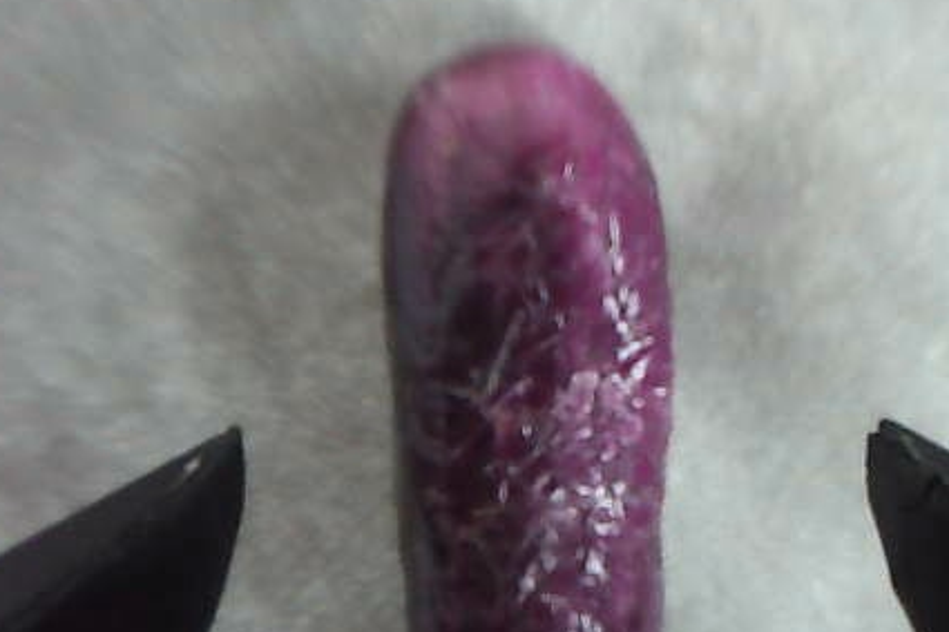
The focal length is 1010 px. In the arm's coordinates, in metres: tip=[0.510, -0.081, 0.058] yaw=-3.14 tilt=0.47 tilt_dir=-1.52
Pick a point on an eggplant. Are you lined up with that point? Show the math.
Eggplant: pixel (530, 432)
Spot straight below the gripper: (558, 454)
Offset right in the image ≈ -0.004 m
Offset up in the image ≈ 0.003 m
Image right, in the arm's axes = (cos(yaw), sin(yaw)) = (cos(-3.14), sin(-3.14)) = (-1.000, -0.002)
Image up, in the arm's axes = (-sin(yaw), cos(yaw)) = (0.002, -1.000)
Move = offset right × image right + offset up × image up = -0.004 × (-1.000, -0.002) + 0.003 × (0.002, -1.000) = (0.004, -0.003) m
Goal = tip + move = (0.510, -0.081) + (0.004, -0.003) = (0.514, -0.084) m
Length of the move = √(0.004² + (-0.003)²) = 0.005 m
Lined up (within 0.02 m)? 0.005 < 0.02, so yes
